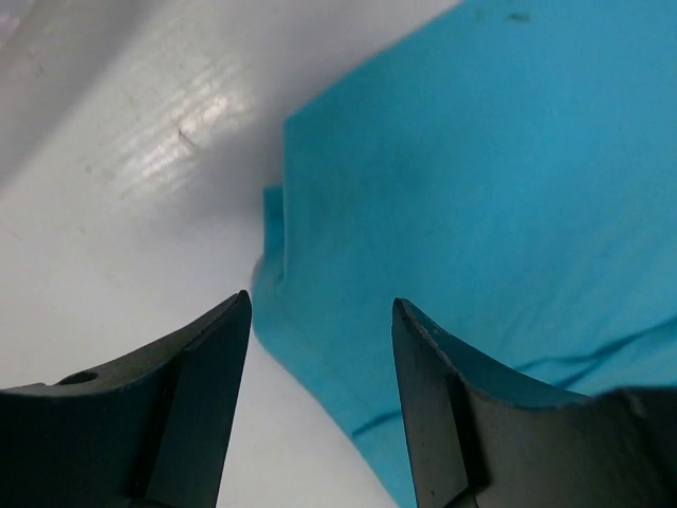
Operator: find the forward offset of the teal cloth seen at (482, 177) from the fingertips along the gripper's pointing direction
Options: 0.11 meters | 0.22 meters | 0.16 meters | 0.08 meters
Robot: 0.08 meters
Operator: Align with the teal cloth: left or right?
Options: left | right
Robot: right
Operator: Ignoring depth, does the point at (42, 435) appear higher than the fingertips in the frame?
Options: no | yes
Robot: no
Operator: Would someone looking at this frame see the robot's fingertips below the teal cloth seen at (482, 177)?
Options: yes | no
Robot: yes
